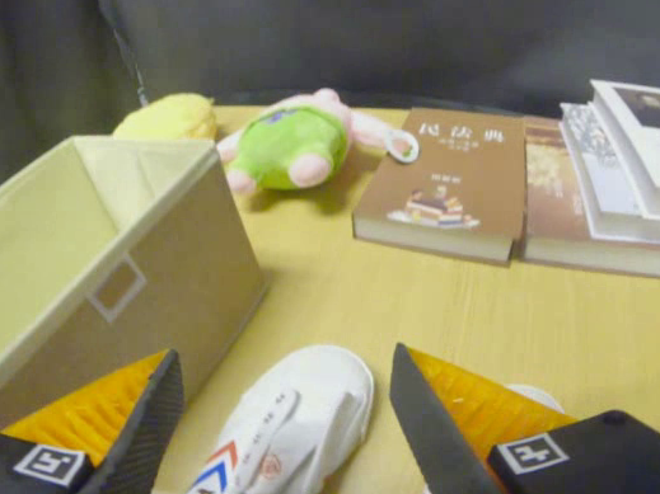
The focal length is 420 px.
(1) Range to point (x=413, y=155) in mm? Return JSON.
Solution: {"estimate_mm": 477}
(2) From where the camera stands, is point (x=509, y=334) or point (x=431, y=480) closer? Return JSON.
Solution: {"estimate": "point (x=431, y=480)"}
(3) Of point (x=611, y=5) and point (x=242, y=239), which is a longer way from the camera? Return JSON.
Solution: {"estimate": "point (x=611, y=5)"}
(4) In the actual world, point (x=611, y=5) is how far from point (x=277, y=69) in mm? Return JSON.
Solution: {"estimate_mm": 684}
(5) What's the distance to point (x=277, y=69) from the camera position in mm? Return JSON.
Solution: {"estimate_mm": 798}
